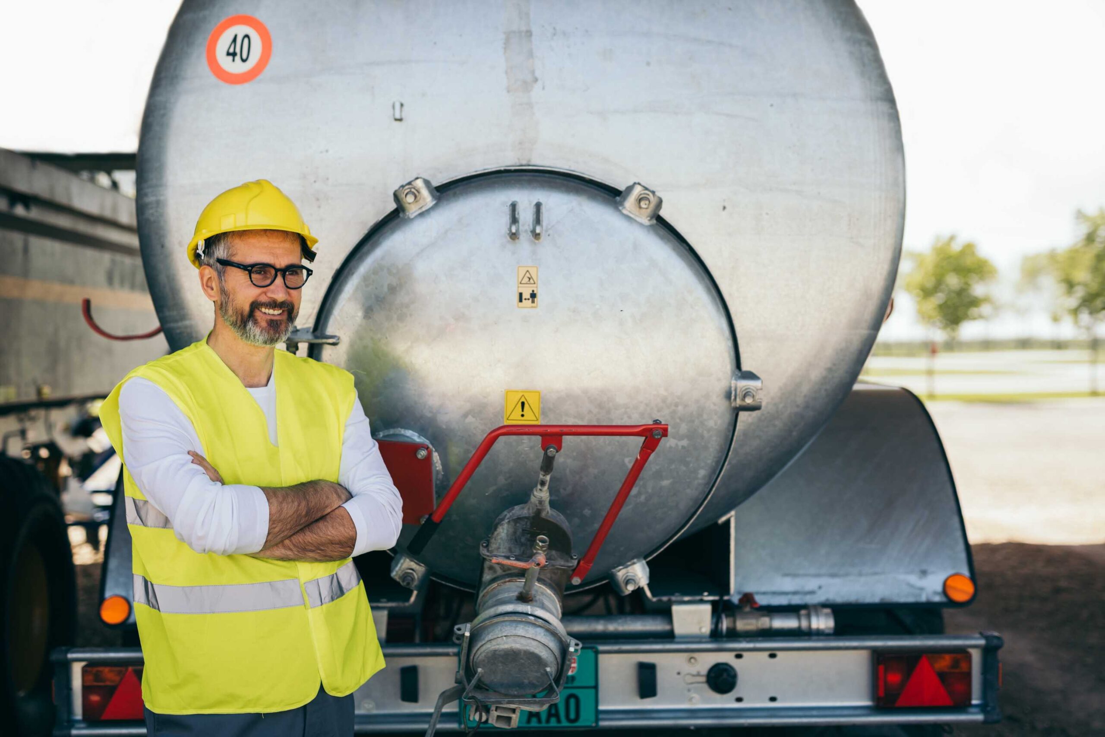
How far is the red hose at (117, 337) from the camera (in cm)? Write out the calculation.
Edges: (80, 302), (161, 333)
Physical size ~ 23.7 cm
Apparent size = sqrt((161 - 80)**2 + (333 - 302)**2) = 87 px
Focal length ~ 890 px
Distance from the camera = focal length * physical size / apparent size = 890 * 23.7 / 87 = 242.4 cm
